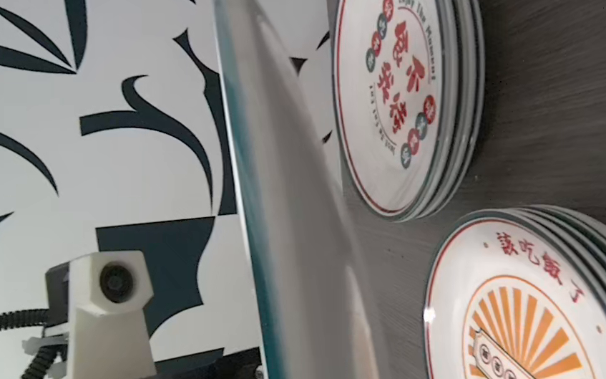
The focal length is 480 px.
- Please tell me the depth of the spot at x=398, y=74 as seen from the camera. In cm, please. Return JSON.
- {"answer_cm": 38.0}
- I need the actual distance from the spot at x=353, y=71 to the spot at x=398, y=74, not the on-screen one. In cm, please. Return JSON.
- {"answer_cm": 7.6}
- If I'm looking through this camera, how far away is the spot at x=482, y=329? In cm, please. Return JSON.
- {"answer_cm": 28.0}
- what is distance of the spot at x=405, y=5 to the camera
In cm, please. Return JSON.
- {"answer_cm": 35.8}
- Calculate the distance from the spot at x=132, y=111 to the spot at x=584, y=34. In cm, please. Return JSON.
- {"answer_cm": 53.0}
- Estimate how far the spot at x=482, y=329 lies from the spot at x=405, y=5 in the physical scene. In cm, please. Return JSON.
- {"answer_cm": 22.3}
